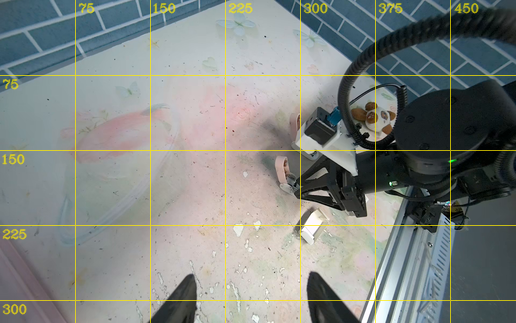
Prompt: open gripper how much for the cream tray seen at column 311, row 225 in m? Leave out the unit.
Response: 0.038

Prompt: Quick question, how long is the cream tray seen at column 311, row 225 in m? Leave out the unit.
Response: 0.064

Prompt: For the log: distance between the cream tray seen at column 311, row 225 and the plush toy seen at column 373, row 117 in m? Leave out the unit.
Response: 0.323

